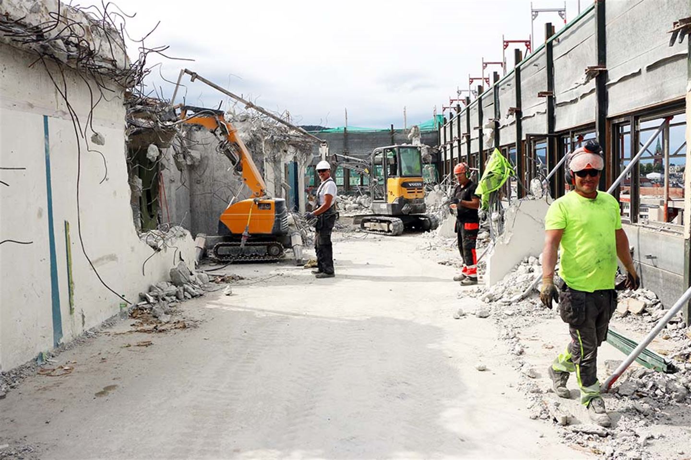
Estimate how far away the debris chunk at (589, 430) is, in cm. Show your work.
Opposite edges: (568, 426), (610, 434)
True span: about 27.7 cm
Span in the image = sqrt((610 - 568)^2 + (434 - 426)^2) = 43 px
Focal length: about 580 px
Distance = focal length * true span / span in the image = 580 * 27.7 / 43 = 373.6 cm
